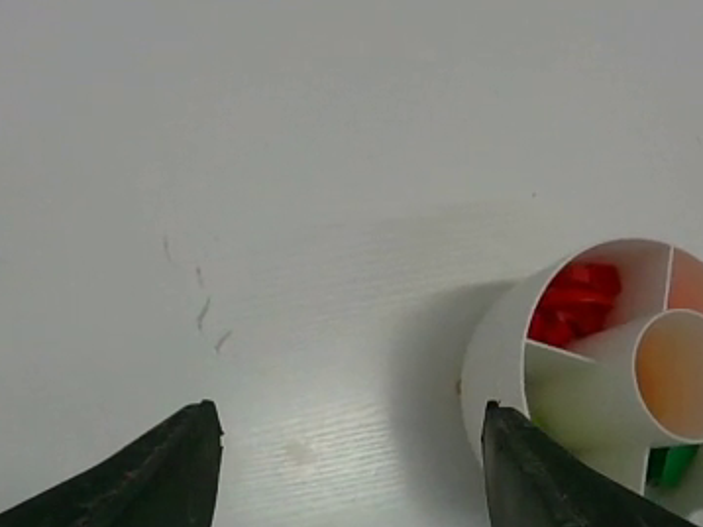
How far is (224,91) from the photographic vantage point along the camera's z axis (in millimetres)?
447

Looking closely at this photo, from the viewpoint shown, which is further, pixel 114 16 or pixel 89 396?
pixel 114 16

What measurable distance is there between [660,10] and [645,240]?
255mm

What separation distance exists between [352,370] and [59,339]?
0.496 ft

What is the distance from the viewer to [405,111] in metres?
0.477

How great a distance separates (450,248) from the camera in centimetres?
45.9

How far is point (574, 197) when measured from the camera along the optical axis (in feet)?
1.623

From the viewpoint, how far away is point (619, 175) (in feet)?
1.674

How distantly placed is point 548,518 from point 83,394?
1.092 ft

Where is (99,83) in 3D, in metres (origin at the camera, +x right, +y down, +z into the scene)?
(-0.135, -0.096, 0.427)

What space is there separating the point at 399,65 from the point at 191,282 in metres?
0.189

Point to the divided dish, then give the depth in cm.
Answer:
(493, 368), 37.3 cm

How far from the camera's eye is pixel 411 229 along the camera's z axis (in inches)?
17.94

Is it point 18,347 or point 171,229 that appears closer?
point 18,347

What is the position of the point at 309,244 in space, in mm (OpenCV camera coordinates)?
(-23, -10, 435)

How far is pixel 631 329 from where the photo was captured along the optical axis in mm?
357

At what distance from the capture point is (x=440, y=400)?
431 mm

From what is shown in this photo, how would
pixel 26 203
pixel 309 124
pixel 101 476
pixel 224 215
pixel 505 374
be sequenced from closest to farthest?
pixel 101 476, pixel 505 374, pixel 26 203, pixel 224 215, pixel 309 124
